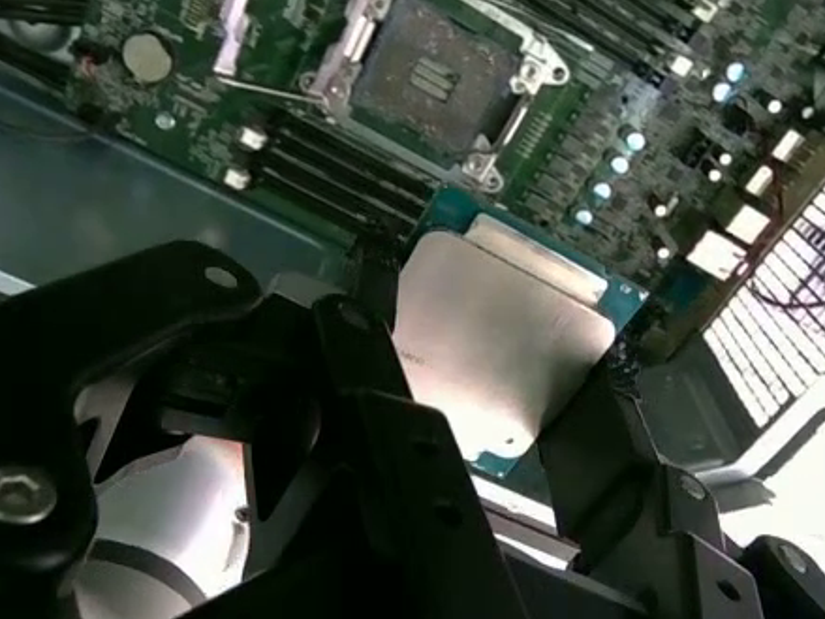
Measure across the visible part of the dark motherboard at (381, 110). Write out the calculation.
Actual span ≈ 32.0 cm
Endpoints: (89, 110), (809, 110)
Span in pixels = 809 - 89 = 720 px
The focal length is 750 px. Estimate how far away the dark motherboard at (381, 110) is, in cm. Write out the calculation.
Distance = focal length * actual span / span in pixels = 750 * 32.0 / 720 = 33.3 cm
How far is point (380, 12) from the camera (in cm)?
30.9
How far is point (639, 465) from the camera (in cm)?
12.5
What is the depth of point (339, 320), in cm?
10.7
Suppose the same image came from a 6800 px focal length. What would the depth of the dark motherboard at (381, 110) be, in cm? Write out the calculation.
Distance = focal length * actual span / span in pixels = 6800 * 32.0 / 720 = 302.2 cm
